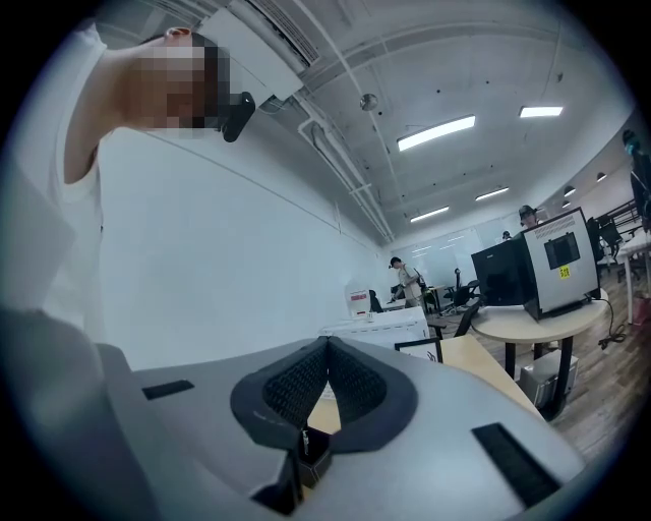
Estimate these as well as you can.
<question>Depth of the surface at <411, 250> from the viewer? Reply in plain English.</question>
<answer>Relative to the camera, the surface at <411, 250> sits at a depth of 5050 mm.</answer>
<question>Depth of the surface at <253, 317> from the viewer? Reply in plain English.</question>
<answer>Relative to the camera, the surface at <253, 317> sits at a depth of 854 mm.</answer>
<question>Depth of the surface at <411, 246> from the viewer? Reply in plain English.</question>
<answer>Relative to the camera, the surface at <411, 246> sits at a depth of 5060 mm.</answer>
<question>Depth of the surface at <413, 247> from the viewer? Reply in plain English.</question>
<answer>Relative to the camera, the surface at <413, 247> sits at a depth of 5013 mm.</answer>
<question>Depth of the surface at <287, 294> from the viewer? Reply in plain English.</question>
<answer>Relative to the camera, the surface at <287, 294> sits at a depth of 1156 mm.</answer>
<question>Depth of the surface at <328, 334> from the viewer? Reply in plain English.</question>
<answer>Relative to the camera, the surface at <328, 334> sits at a depth of 638 mm.</answer>
